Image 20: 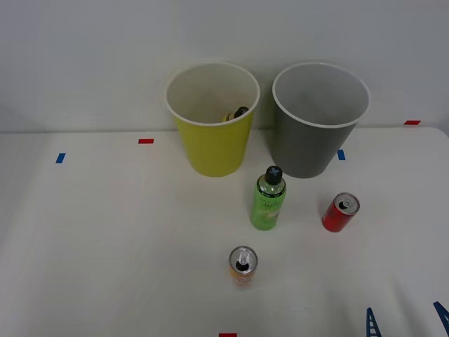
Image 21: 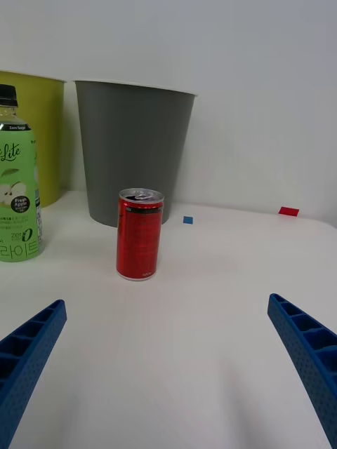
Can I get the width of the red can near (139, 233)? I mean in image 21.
5.0 cm
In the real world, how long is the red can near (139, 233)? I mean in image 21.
11.3 cm
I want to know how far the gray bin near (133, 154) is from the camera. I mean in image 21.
42.3 cm
